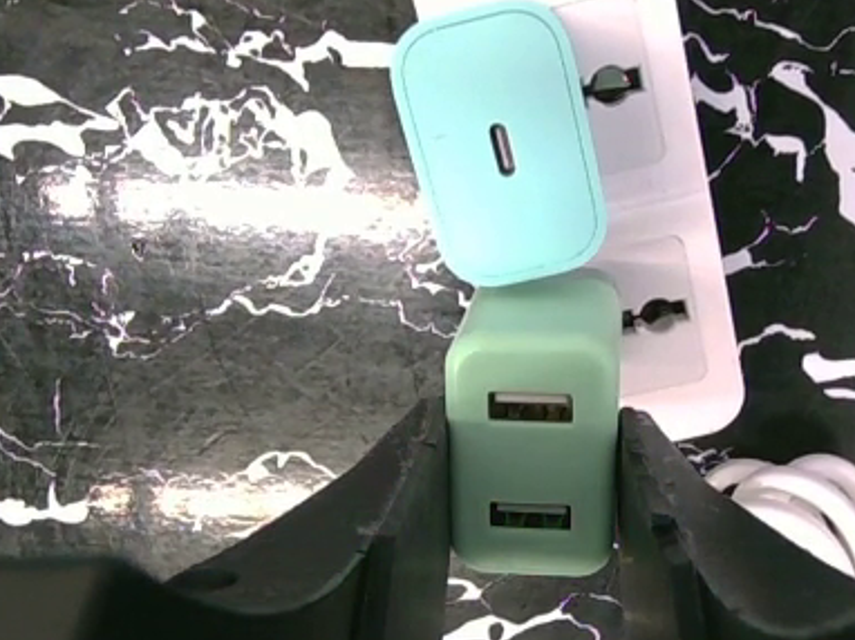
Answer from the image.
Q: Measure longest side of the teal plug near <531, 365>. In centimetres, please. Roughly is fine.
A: 5
